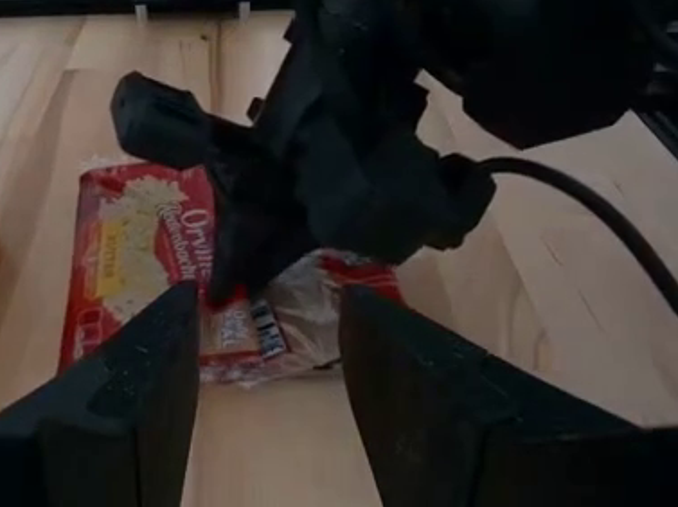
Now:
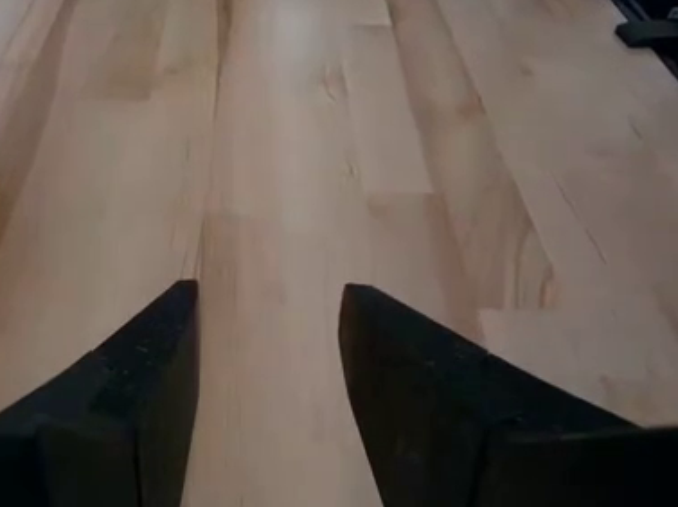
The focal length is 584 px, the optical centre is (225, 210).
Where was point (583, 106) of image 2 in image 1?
[566, 165]
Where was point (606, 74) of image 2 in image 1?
hidden
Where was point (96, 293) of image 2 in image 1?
hidden
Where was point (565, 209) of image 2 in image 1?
[555, 268]
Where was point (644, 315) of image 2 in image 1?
[639, 374]
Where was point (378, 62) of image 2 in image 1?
hidden
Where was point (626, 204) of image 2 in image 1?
[614, 260]
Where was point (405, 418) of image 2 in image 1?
on the gripper
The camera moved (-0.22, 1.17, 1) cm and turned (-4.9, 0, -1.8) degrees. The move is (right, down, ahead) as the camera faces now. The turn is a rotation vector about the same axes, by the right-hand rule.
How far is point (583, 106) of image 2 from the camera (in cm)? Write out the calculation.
In image 1: (566, 165)
Lens distortion: small
With the camera's turn undone = (566, 165) rotated by (4.9, 0, 1.8) degrees = (571, 125)
Parallax in y = 125 - 106 = 19 px
Pixels from centre = 125 - 210 = -85 px
Depth = (focal length * move down - pixels from centre * move ahead) / parallax = (584 * 1.17 - (-85) * 1) / 19 = (683.28 - (-85)) / 19 = 768.28 / 19 = 40.4 cm
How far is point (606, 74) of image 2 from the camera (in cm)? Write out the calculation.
In image 1: hidden, so can't triangulate
Depth by eye: about 42.9 cm
